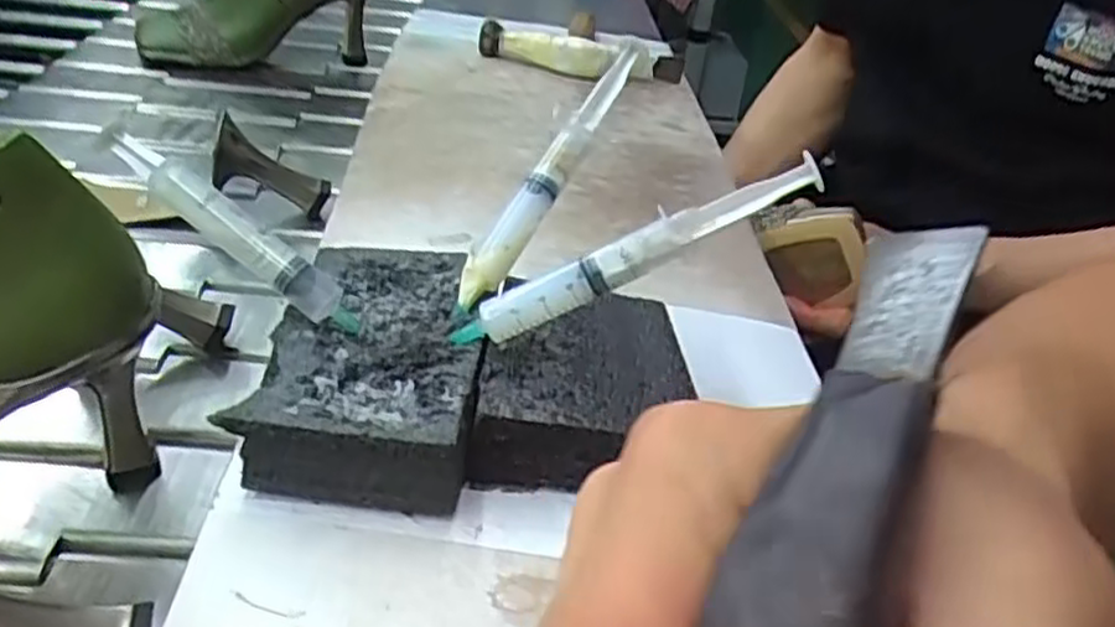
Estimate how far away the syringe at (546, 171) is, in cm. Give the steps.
Opposite edges: (636, 43), (453, 318)
Real size ≈ 14.4 cm
Apparent size = √((636 − 453)² + (318 − 43)²) = 330 px
Focal length ≈ 880 px
Depth = focal length × real size / apparent size = 880 × 14.4 / 330 = 38.4 cm
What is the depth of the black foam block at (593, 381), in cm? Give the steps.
Opposite edges: (477, 397), (695, 397)
Real size ≈ 8.9 cm
Apparent size = 695 − 477 = 218 px
Depth = focal length × real size / apparent size = 880 × 8.9 / 218 = 35.9 cm
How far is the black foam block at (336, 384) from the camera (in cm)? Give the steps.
Opposite edges: (209, 417), (470, 415)
Real size ≈ 10.4 cm
Apparent size = √((470 − 209)² + (417 − 415)²) = 261 px
Depth = focal length × real size / apparent size = 880 × 10.4 / 261 = 35.1 cm
